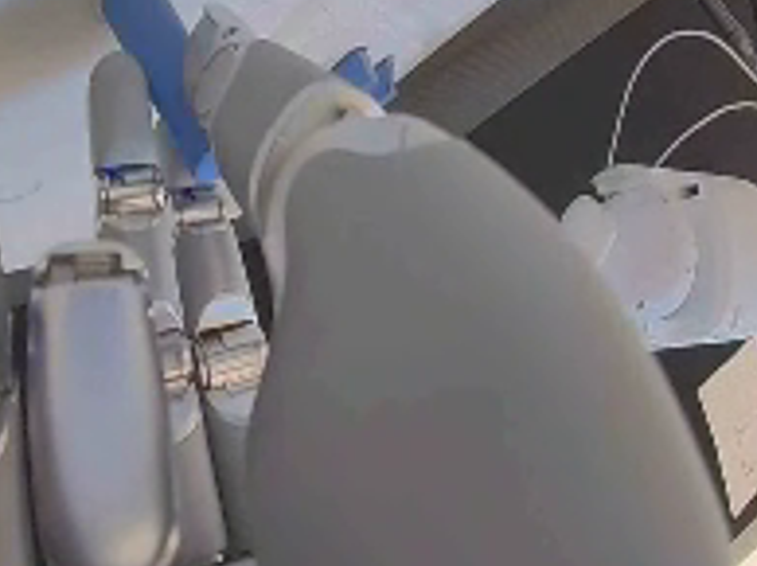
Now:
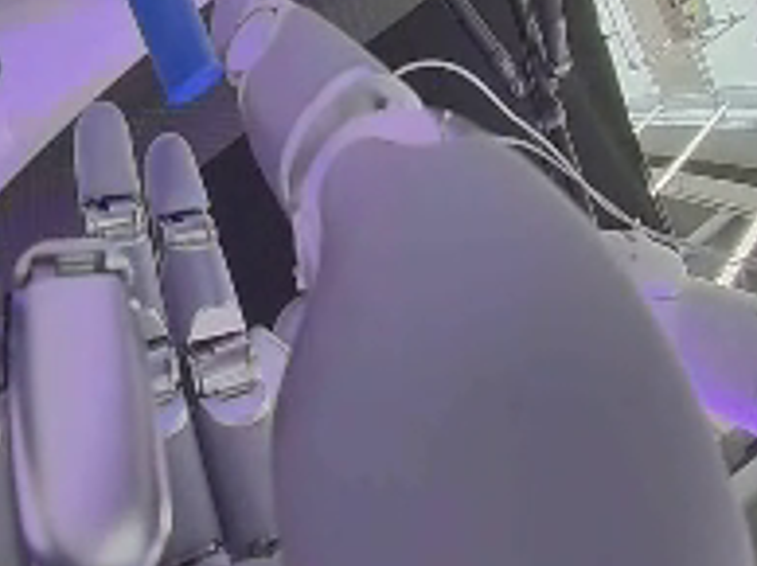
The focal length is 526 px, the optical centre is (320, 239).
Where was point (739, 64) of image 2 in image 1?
out of view
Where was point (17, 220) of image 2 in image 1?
hidden
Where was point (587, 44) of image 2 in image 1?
out of view
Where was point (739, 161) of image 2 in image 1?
out of view
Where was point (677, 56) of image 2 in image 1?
out of view
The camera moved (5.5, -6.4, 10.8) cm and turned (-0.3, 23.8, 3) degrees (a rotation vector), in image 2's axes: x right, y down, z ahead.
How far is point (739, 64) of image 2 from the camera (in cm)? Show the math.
In image 1: out of view, so can't triangulate
Depth by eye ≈ 295.9 cm
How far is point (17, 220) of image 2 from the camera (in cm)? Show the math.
In image 1: hidden, so can't triangulate
Depth by eye ≈ 32.1 cm
